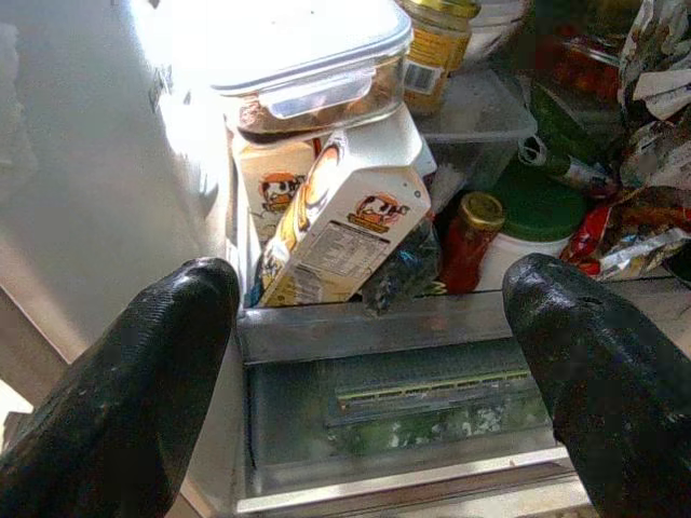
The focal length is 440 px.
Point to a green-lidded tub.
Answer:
[552,210]

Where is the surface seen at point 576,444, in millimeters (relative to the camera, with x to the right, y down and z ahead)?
(39, 31, 74)

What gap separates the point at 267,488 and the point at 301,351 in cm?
12.5

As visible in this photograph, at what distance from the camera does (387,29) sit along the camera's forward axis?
10.52 inches

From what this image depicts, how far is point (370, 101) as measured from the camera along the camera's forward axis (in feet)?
0.952

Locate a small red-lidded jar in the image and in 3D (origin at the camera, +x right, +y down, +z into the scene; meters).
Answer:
(471, 236), at (0.103, -0.018, 0.364)

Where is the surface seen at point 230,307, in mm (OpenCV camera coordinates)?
(-26, 11, 100)

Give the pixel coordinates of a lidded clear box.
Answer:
[307, 64]

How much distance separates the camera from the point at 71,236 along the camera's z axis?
0.135 metres

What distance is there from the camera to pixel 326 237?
326 mm

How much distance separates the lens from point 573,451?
7.4 centimetres

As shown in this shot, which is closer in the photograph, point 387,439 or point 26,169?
point 26,169

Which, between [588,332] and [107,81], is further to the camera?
[107,81]

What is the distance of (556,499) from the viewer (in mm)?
639

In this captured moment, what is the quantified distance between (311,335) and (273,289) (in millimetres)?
70

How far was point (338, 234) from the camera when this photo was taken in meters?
0.324

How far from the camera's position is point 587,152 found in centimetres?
38.4

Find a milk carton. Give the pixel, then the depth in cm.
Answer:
(339, 221), 31.4 cm

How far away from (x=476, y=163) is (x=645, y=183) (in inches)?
6.02

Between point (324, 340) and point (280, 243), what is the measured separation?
11.9 centimetres

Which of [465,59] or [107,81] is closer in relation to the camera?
[107,81]
